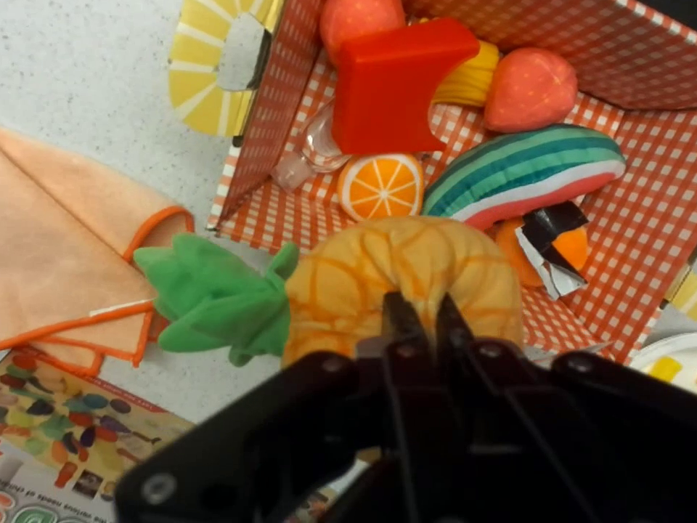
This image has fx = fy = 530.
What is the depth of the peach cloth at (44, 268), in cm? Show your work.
Actual size ≈ 13.0 cm
Opposite edges: (20, 344), (80, 155)
Apparent size = sqrt((80 - 20)^2 + (344 - 155)^2) = 198 px
Depth = focal length * actual size / apparent size = 530 * 13.0 / 198 = 34.8 cm
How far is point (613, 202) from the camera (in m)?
0.352
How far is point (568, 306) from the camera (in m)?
0.363
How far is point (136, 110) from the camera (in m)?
0.344
